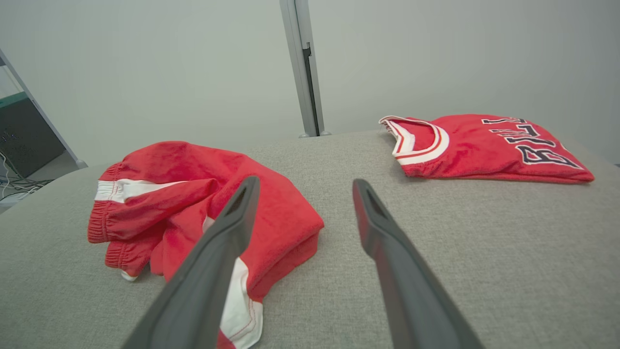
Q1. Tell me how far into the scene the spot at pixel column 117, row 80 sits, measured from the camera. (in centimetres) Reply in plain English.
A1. I'd say 74.5 cm.

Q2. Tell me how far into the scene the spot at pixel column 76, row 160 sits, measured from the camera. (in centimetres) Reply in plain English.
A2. I'd say 96.5 cm.

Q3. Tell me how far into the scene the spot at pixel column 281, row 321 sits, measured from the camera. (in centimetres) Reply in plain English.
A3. I'd say 18.6 cm.

